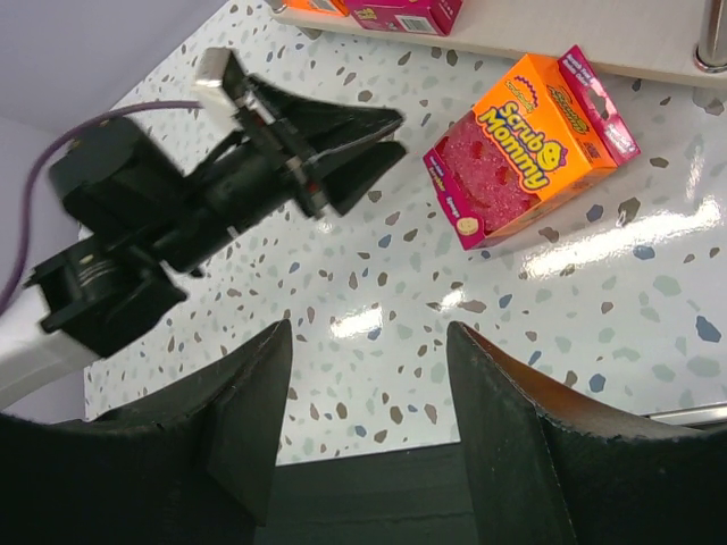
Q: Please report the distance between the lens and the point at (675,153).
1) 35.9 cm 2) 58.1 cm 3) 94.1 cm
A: 1)
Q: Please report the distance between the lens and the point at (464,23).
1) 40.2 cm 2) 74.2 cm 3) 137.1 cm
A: 1)
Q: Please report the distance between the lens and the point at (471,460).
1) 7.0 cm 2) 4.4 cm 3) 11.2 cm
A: 3)
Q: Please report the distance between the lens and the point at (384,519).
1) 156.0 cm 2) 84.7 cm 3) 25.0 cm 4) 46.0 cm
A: 4)
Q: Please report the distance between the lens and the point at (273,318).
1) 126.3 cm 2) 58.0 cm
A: 2)
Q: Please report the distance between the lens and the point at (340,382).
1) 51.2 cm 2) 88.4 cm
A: 1)
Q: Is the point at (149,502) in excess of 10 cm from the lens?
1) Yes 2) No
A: 2)
